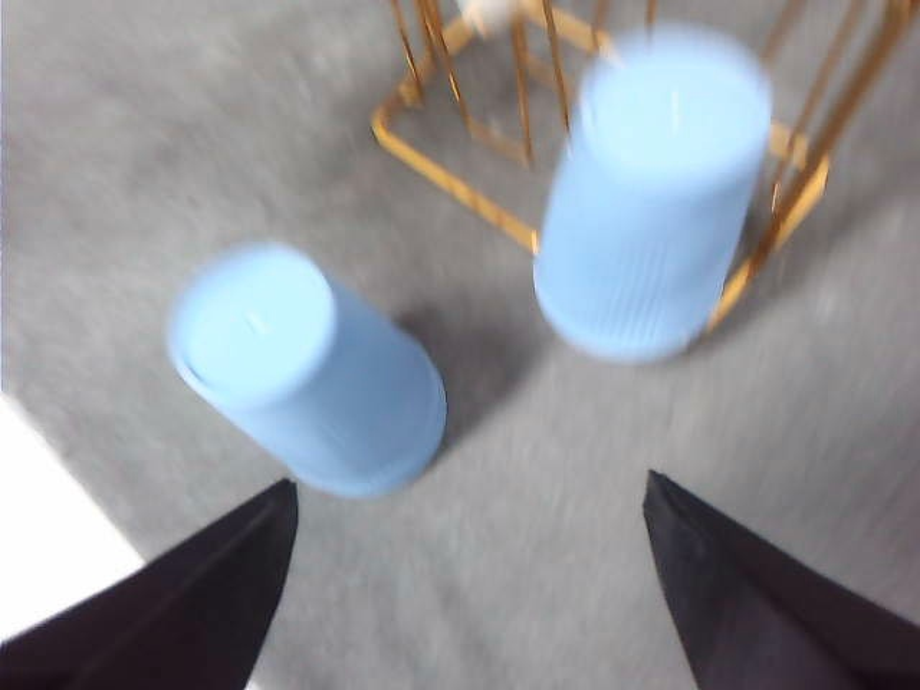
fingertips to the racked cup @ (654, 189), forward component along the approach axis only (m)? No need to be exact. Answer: Estimated 0.09 meters.
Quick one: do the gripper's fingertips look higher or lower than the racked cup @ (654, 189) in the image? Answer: The gripper's fingertips are lower in the image.
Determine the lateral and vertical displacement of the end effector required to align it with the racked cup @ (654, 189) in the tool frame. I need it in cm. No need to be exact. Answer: It's 5 centimeters right and 5 centimeters up in the gripper's frame.
